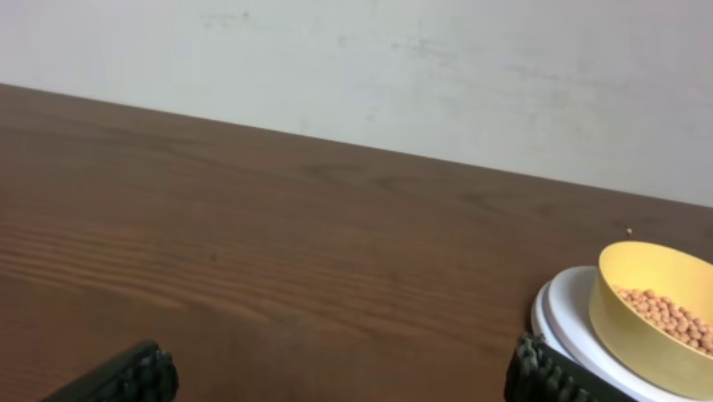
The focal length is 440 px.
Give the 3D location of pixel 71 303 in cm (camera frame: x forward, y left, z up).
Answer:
(28.9, 19.7, -7.1)

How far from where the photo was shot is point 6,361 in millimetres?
246

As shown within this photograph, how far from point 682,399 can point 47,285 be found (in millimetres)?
431

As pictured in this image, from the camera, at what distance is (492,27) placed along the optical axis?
54.3cm

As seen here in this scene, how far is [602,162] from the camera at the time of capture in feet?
2.08

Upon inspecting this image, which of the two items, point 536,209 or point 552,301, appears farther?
point 536,209

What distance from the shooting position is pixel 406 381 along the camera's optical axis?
290mm

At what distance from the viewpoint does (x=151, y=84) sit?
1.888ft

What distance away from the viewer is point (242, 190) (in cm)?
45.7

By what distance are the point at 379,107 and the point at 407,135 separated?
5.7 cm

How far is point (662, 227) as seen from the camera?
57.3cm

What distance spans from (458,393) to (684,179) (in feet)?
1.87

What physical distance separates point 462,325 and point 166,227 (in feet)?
0.88

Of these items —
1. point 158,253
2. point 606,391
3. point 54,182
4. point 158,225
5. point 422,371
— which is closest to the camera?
point 606,391

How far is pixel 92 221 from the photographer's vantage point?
36.8 centimetres

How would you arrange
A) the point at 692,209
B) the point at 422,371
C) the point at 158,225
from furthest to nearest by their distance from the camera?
the point at 692,209
the point at 158,225
the point at 422,371

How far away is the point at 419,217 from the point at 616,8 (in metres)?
0.35

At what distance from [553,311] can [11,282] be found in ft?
1.29

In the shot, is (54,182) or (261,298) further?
(54,182)

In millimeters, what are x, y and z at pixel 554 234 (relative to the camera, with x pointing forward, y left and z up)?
(503, -228, -39)

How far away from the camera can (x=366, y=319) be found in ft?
1.09

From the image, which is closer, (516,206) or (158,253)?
(158,253)

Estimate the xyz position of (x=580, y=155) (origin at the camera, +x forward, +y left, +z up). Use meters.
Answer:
(0.627, -0.319, 0.064)
